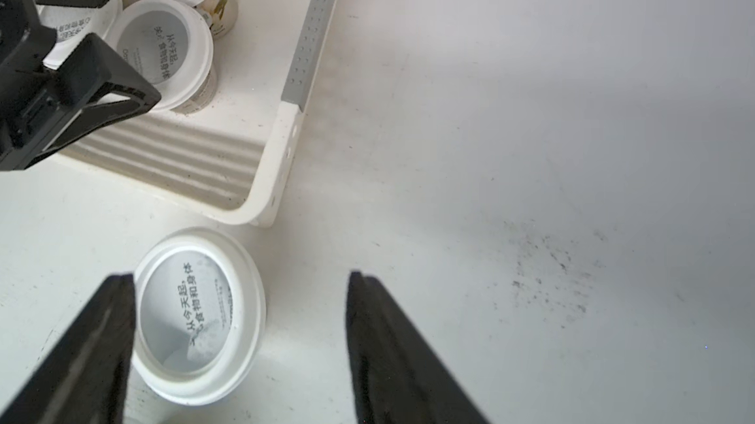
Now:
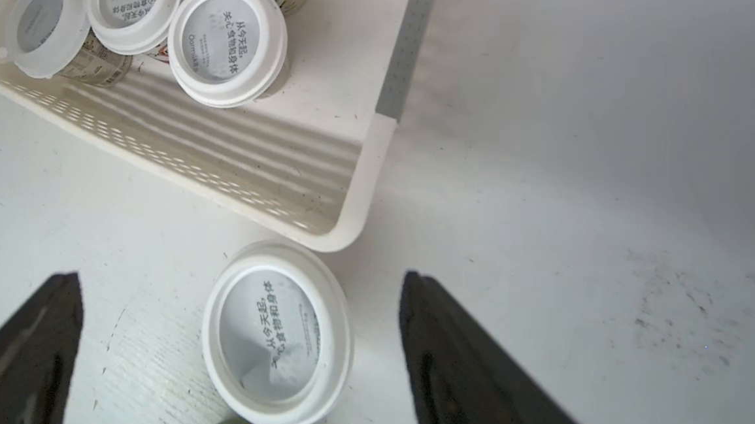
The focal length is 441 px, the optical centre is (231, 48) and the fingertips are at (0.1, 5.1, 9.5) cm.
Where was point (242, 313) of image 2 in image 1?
[163, 298]
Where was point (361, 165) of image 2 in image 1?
[268, 145]
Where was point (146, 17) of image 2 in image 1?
[82, 32]
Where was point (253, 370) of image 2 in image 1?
[175, 353]
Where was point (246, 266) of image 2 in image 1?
[167, 248]
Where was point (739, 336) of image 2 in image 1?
[592, 286]
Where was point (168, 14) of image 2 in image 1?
[103, 30]
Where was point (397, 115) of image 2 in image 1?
[299, 103]
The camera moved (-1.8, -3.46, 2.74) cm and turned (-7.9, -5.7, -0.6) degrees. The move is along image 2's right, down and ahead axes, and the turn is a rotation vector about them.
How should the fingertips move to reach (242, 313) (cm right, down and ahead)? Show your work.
Same point in image 1: (163, 298)
Lens distortion: small
Corrected for the turn = (163, 298) rotated by (7.9, 5.7, 0.6) degrees = (208, 221)
Disparity in y = 221 − 313 = -92 px
Pixels from centre = 221 − 48 = 173 px
Depth = (focal length × move down − pixels from centre × move ahead) / disparity = (441 × (-3.46) − 173 × 2.74) / (-92) = (-1525.86 − 474.02) / (-92) = -1999.88 / (-92) = 21.7 cm
Right of the camera ≈ 0.5 cm
Down from the camera ≈ 12.2 cm
From the fingertips = (right, down, depth) − fingertips = (0.5, 12.2, 21.7) − (0.1, 5.1, 9.5) = (0.4, 7.1, 12.2) cm
If I closed now, would that point be between the fingertips? no
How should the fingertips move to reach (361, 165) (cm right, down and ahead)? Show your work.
Same point in image 1: (268, 145)
Lens distortion: small
Corrected for the turn = (268, 145) rotated by (7.9, 5.7, 0.6) degrees = (311, 84)
Disparity in y = 84 − 165 = -81 px
Pixels from centre = 84 − 48 = 36 px
Depth = (focal length × move down − pixels from centre × move ahead) / disparity = (441 × (-3.46) − 36 × 2.74) / (-81) = (-1525.86 − 98.64) / (-81) = -1624.5 / (-81) = 20.1 cm
Right of the camera ≈ 5.9 cm
Down from the camera ≈ 5.0 cm
From the fingertips = (right, down, depth) − fingertips = (5.9, 5.0, 20.1) − (0.1, 5.1, 9.5) = (5.8, -0.1, 10.6) cm
If I closed now, would that point be between the fingertips? no
